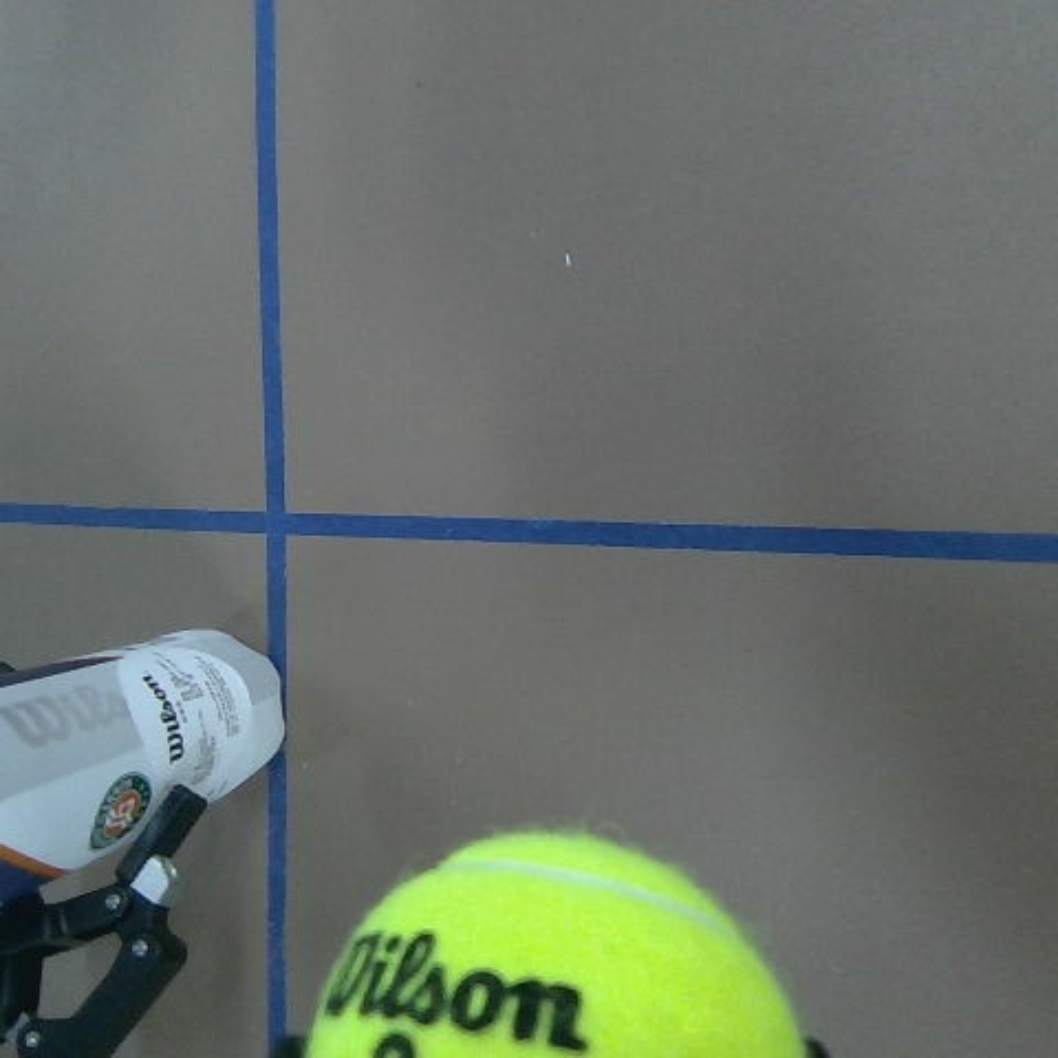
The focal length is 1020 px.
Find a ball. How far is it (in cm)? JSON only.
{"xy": [543, 942], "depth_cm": 12.0}
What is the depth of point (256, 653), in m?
0.476
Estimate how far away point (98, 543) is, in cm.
51.4
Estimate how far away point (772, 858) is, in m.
0.401
